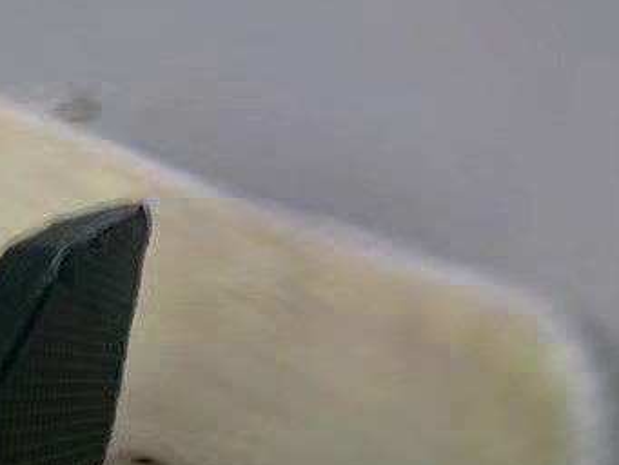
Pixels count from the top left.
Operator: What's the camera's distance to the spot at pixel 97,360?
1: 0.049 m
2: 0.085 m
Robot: 2: 0.085 m
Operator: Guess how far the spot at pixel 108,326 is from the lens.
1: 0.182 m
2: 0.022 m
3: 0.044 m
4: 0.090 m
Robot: 4: 0.090 m
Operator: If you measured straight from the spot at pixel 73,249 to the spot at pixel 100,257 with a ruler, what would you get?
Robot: 0.008 m.
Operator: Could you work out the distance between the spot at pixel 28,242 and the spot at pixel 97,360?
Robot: 0.016 m.
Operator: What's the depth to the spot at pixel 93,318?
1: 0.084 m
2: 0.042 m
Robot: 1: 0.084 m
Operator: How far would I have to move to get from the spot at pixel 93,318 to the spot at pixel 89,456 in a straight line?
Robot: 0.015 m.
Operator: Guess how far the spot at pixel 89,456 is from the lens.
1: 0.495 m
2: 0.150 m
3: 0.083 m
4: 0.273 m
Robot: 3: 0.083 m
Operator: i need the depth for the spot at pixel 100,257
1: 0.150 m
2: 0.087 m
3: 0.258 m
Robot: 2: 0.087 m
